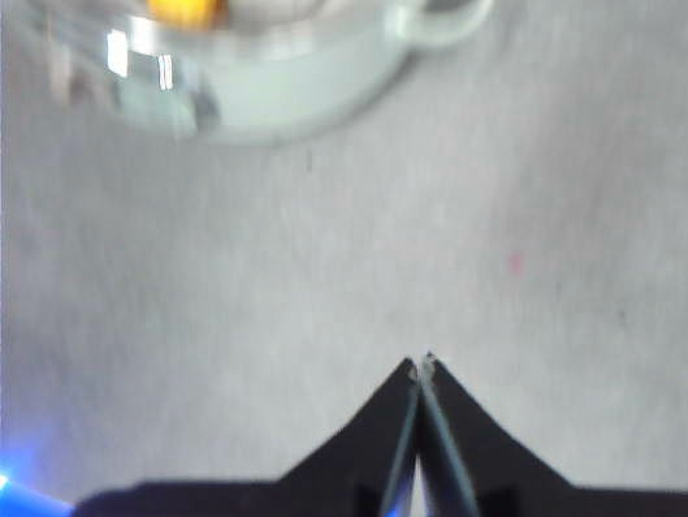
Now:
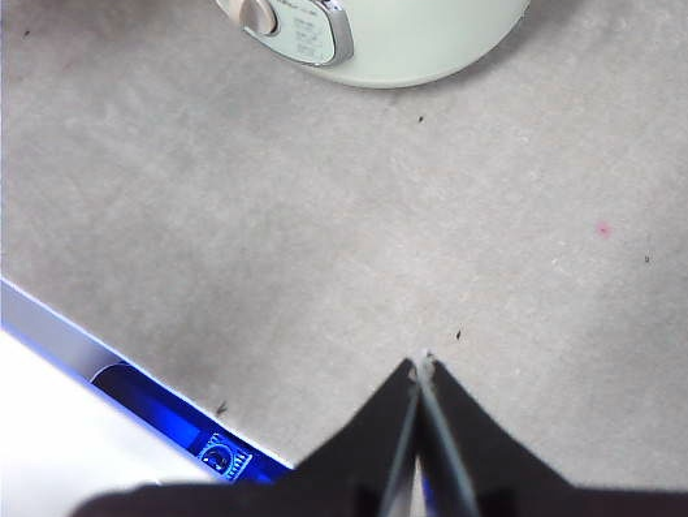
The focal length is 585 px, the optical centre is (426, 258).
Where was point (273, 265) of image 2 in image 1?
[160, 356]
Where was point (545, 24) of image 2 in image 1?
hidden
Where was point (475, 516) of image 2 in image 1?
on the gripper
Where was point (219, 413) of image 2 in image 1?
out of view
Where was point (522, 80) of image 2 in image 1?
[418, 107]
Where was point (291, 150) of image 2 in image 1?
[163, 216]
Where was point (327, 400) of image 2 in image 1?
hidden
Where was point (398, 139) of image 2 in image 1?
[288, 190]
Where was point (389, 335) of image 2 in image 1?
[304, 415]
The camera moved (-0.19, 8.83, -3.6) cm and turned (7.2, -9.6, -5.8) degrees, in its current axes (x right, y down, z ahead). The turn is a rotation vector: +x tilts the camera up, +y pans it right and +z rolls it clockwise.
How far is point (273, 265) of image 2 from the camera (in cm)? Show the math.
Match in image 1: (160, 356)
Lens distortion: small
Corrected for the turn = (160, 356) rotated by (-7.2, 9.6, 5.8) degrees = (254, 403)
Disparity in y = 403 - 265 = 138 px
Pixels from centre = 403 - 258 = 145 px
Depth = (focal length * move down - pixels from centre * move ahead) / disparity = (585 * 8.83 - 145 * (-3.6)) / 138 = (5165.55 - (-522)) / 138 = 5687.55 / 138 = 41.2 cm
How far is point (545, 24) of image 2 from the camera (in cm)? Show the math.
Match in image 1: hidden, so can't triangulate
Depth ≈ 47.4 cm
